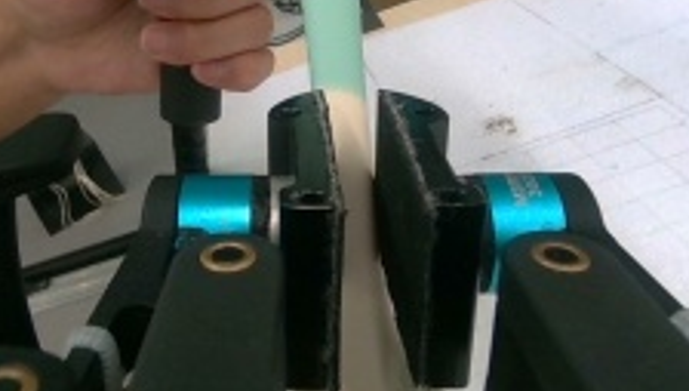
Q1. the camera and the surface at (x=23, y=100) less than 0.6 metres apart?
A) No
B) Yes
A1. B)

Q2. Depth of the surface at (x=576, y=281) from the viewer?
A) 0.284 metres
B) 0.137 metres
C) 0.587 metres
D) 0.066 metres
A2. D)

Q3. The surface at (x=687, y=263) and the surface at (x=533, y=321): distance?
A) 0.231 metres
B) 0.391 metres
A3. A)

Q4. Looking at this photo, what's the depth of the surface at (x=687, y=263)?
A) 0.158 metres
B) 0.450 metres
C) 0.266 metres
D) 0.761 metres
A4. C)

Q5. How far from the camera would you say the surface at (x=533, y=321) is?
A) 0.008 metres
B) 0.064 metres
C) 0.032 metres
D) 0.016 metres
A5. B)

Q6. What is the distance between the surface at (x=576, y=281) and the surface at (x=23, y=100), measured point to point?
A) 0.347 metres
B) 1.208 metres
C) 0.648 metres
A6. A)

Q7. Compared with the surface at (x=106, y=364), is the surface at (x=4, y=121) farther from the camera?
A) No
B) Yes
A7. B)

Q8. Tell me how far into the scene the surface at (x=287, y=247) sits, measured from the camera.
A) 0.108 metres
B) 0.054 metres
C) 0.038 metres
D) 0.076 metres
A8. D)

